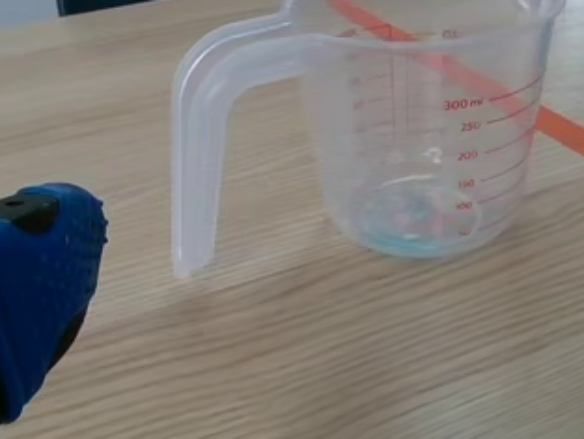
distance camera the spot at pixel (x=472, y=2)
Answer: 27.0 cm
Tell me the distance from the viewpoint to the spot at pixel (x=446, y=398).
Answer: 21.0 cm
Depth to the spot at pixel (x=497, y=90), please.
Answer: 22.4 cm
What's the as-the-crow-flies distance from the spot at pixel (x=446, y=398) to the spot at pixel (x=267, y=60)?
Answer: 11.4 cm
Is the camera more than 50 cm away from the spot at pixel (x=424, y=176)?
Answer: No
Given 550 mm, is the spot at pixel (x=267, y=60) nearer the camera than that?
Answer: Yes
